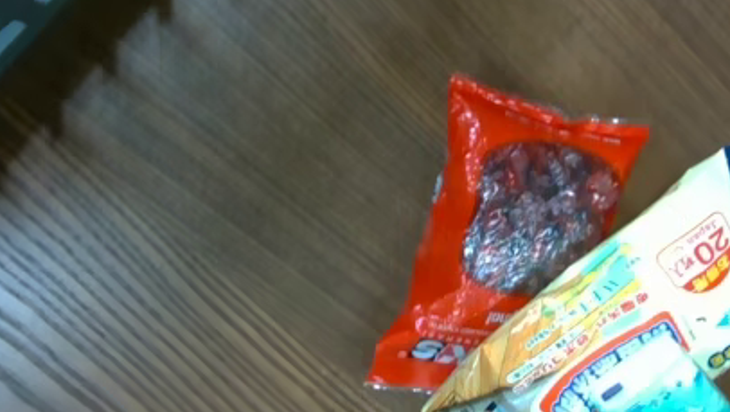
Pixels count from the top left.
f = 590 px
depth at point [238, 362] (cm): 31
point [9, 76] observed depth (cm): 29
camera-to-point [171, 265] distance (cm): 30
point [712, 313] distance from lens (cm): 27
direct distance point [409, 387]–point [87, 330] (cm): 16
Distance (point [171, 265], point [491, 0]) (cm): 21
